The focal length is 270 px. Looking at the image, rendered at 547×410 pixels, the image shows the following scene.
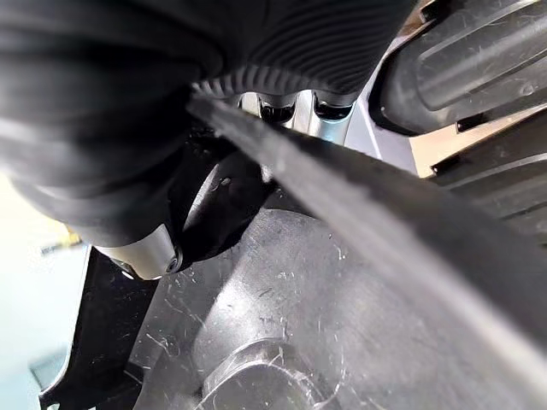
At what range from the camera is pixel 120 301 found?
13.0cm

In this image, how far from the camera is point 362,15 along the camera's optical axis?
62 millimetres

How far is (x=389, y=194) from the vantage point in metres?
0.07

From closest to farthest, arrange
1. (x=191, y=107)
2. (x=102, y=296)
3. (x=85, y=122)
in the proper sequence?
(x=85, y=122)
(x=191, y=107)
(x=102, y=296)

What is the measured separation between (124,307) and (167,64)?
0.12 metres

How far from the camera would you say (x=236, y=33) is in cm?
5.6

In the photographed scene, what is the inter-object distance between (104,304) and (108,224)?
0.07 meters

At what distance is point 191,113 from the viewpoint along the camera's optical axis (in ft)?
0.23

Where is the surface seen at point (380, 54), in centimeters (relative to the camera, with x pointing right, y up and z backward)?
(3.5, 4.8, -7.9)

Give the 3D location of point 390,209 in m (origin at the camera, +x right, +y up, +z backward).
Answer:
(0.033, 0.002, -0.070)

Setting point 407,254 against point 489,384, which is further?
point 489,384

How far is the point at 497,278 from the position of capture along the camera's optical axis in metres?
0.06

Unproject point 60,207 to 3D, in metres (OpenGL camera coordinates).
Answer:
(-0.048, 0.003, -0.065)

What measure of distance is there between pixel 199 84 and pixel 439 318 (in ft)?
0.35

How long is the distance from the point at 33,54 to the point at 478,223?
0.10 metres

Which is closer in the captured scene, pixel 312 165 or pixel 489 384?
pixel 312 165

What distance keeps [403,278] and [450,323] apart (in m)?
0.04

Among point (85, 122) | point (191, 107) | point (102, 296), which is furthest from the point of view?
point (102, 296)

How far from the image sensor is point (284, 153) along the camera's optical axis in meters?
0.08

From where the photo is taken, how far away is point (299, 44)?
2.58 inches

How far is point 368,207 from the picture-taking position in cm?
7.1

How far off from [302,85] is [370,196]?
0.129ft

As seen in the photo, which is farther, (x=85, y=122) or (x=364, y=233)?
(x=364, y=233)
